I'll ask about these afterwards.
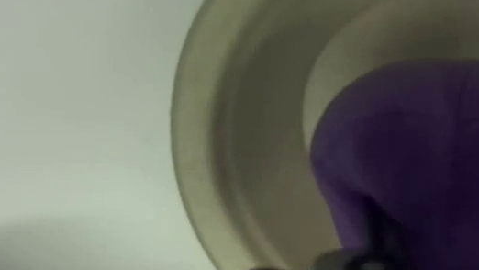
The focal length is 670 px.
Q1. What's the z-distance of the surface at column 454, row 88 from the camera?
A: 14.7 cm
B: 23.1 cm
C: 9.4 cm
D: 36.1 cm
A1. A: 14.7 cm

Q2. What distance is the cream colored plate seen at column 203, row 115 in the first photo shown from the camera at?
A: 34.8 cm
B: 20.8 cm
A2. B: 20.8 cm

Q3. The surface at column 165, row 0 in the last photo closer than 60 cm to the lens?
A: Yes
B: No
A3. A: Yes

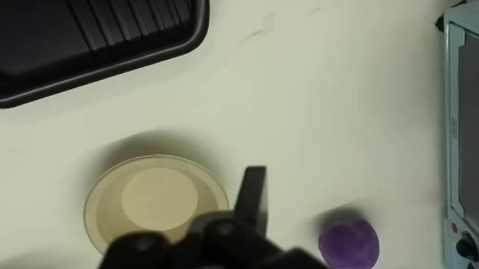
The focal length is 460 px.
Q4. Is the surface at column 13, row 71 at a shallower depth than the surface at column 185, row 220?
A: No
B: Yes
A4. B: Yes

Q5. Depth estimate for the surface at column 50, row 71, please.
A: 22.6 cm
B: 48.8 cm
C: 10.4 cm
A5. B: 48.8 cm

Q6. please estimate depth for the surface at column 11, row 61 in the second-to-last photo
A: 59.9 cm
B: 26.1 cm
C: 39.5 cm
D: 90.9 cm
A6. B: 26.1 cm

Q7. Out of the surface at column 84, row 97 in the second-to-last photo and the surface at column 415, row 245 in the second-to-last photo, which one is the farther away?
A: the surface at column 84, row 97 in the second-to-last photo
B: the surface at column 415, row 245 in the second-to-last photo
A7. A: the surface at column 84, row 97 in the second-to-last photo

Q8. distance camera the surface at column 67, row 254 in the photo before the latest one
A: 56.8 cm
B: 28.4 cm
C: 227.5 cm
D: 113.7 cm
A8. B: 28.4 cm

